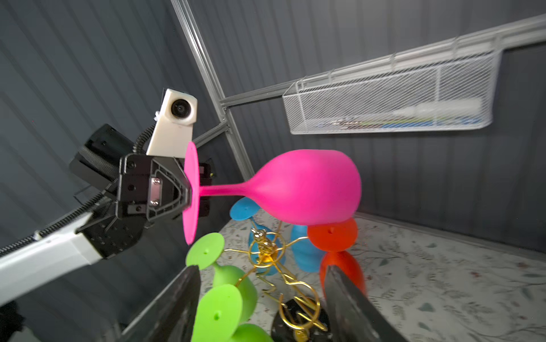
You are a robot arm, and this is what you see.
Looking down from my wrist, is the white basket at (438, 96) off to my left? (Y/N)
N
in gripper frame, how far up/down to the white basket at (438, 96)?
In the gripper's own frame, the vertical correction needed to align with the white basket at (438, 96) is 4.0 cm up.
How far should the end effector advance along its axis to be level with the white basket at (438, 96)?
To be level with the white basket at (438, 96), the gripper must still advance 27.9 cm.
